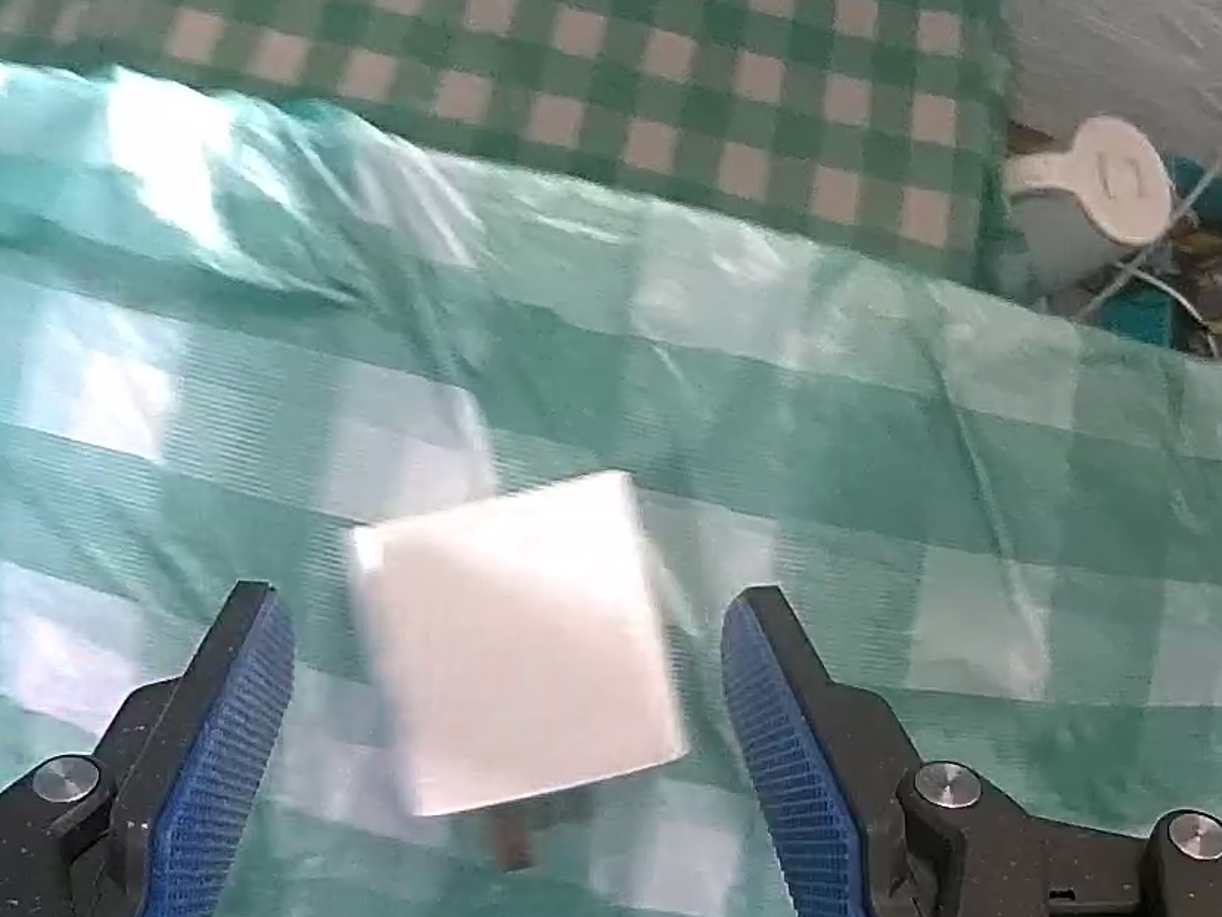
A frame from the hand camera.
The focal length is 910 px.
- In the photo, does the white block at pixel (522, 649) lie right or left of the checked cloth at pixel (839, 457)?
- left
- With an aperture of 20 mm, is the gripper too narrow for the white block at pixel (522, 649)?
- yes
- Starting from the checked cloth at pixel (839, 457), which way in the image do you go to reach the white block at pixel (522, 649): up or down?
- down
